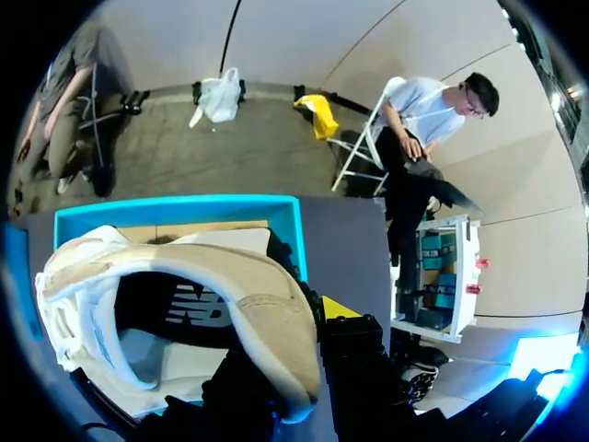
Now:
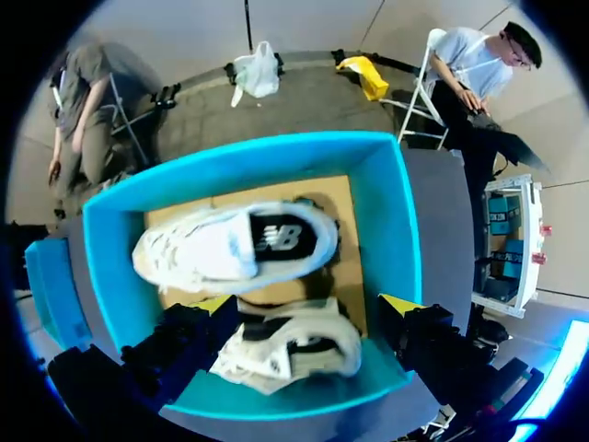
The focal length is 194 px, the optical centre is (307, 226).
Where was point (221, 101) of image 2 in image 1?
[181, 119]
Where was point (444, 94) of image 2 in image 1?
[388, 140]
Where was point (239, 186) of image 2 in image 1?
[177, 222]
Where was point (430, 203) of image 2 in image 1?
[343, 247]
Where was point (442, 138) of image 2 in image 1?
[382, 180]
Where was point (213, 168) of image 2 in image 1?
[158, 210]
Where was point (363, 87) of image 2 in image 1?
[314, 125]
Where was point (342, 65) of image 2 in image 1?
[300, 102]
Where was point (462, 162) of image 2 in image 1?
[384, 209]
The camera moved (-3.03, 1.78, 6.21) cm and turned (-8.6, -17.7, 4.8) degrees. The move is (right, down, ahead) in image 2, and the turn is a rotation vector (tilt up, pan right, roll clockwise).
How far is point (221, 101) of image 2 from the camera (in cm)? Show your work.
Match in image 1: (181, 119)
Lens distortion: too large to triangulate
Depth ≈ 101.1 cm
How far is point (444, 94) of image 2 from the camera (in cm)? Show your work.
Match in image 1: (388, 140)
Lens distortion: too large to triangulate
Depth ≈ 62.1 cm
